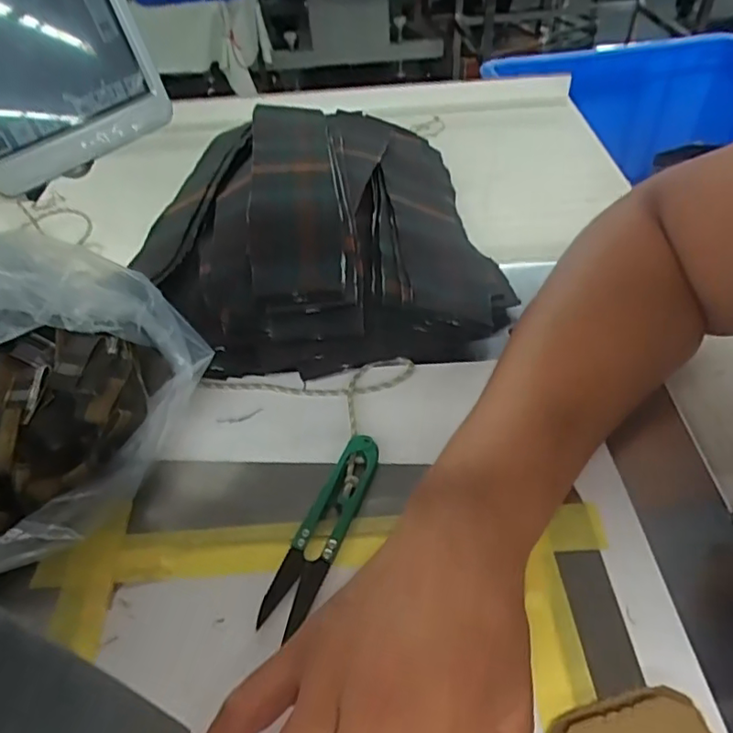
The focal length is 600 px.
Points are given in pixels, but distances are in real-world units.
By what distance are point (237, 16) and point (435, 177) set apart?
1.904 m

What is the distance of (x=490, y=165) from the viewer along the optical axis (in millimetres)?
549

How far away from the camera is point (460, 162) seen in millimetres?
540

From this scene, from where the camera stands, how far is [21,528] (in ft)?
0.847

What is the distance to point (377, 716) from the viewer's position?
191 millimetres

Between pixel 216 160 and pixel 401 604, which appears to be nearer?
pixel 401 604

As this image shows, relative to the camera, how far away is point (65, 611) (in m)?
0.272

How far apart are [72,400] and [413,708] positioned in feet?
0.715

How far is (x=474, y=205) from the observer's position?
500 millimetres

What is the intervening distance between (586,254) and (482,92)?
0.410 m

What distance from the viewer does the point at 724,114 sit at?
88.4 centimetres

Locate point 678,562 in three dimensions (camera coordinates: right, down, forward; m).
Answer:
(0.206, 0.129, 0.393)

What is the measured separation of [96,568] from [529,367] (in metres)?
0.228

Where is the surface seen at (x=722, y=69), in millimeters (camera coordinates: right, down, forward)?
(486, -406, 812)

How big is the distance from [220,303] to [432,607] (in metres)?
0.228

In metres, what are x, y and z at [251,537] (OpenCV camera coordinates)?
(-0.056, 0.084, 0.292)

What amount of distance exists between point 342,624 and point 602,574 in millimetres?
129

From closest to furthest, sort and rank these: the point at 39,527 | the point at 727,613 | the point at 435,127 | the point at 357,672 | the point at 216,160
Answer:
1. the point at 357,672
2. the point at 39,527
3. the point at 727,613
4. the point at 216,160
5. the point at 435,127

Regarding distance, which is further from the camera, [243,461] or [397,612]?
[243,461]

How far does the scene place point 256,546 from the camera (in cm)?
28.9

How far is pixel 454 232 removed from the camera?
0.437 m

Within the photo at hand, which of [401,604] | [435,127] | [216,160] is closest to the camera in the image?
[401,604]

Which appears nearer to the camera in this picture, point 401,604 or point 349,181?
point 401,604
